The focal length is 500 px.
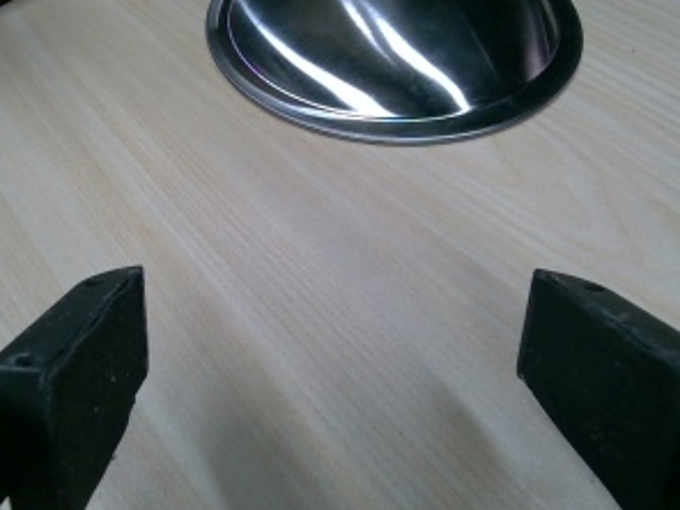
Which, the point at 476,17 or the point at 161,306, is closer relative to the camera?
the point at 161,306

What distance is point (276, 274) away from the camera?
0.460 ft

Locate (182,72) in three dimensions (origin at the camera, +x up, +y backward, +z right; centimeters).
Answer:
(6.9, -18.4, -6.0)

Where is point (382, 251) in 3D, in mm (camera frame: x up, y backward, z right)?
(1, -147, 12)

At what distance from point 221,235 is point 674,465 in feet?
0.378

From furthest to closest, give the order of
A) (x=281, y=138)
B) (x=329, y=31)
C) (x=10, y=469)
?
(x=329, y=31)
(x=281, y=138)
(x=10, y=469)

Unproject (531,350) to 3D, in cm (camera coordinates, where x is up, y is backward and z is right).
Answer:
(-1.7, -9.2, 3.3)

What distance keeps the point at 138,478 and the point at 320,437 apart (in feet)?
0.140

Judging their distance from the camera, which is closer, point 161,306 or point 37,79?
point 161,306

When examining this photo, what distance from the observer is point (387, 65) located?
0.184m

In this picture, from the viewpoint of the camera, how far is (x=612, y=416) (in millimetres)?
74

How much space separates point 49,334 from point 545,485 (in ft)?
0.354

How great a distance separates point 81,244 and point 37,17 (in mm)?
125

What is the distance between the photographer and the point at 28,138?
0.161 metres

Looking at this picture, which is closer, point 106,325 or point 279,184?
point 106,325

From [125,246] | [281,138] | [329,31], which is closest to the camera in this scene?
[125,246]

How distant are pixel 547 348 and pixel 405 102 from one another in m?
0.114

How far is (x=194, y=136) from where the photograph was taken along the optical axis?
6.56 inches

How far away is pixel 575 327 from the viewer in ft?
0.265

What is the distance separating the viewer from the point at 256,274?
14.0 centimetres

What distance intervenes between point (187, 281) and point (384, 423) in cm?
6.5

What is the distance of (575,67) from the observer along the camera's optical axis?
194 millimetres

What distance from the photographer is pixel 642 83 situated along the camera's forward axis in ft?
0.641
